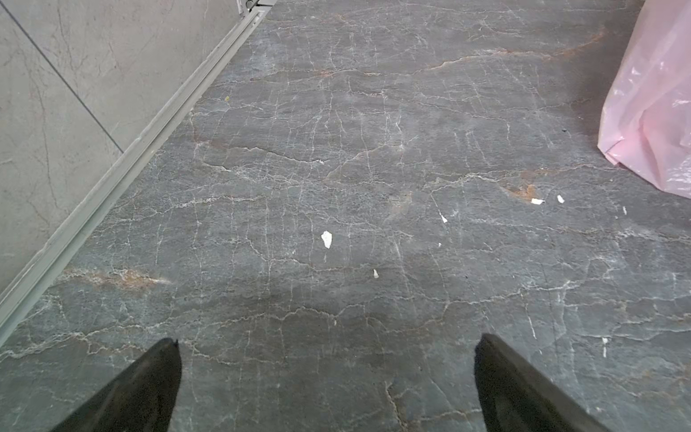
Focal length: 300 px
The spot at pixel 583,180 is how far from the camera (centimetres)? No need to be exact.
I'd estimate 20cm.
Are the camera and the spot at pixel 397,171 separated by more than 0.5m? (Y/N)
N
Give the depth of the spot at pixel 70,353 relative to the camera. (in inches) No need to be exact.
Close to 6in.
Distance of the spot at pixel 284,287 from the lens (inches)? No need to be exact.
About 7in from the camera.
